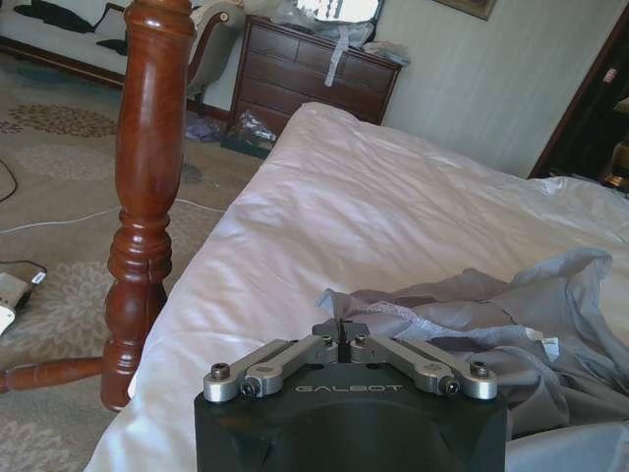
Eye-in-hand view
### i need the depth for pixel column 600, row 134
3.30 metres

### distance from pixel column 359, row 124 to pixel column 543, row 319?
1.27 metres

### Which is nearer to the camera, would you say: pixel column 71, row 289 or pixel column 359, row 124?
Pixel column 71, row 289

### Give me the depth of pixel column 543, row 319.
0.41 metres

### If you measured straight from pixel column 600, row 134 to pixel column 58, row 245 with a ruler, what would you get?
3.98 metres

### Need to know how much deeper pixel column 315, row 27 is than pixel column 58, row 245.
1.49 metres

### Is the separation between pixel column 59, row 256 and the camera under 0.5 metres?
No

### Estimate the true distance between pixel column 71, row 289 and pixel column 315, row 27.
2.49 metres

